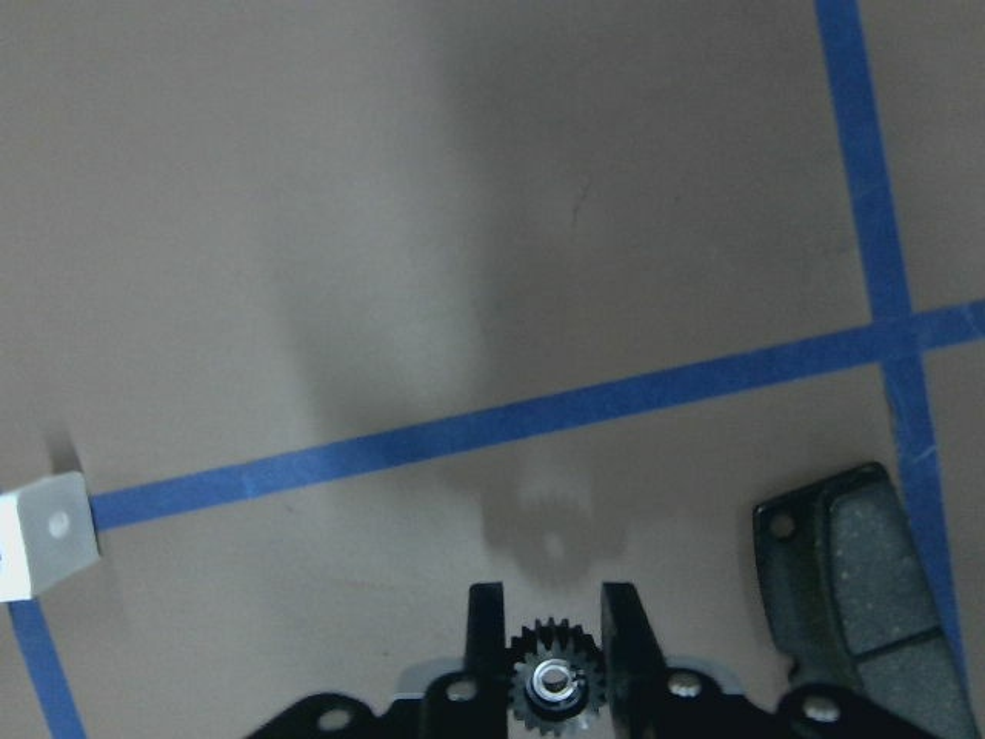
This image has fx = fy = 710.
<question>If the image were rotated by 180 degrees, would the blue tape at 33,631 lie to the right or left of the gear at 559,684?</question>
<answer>right</answer>
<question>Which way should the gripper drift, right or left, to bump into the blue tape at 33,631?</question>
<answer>left</answer>
